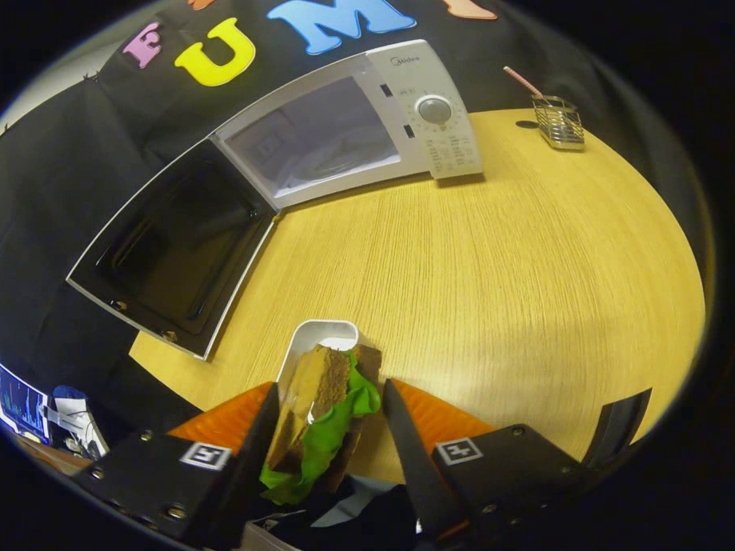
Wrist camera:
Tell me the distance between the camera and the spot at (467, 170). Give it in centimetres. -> Depth: 33.0 centimeters.
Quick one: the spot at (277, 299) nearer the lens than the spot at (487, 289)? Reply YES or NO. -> NO
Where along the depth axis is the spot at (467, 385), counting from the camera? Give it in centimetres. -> Depth: 18.1 centimeters.
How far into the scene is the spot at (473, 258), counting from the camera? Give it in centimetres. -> About 26.4 centimeters from the camera.
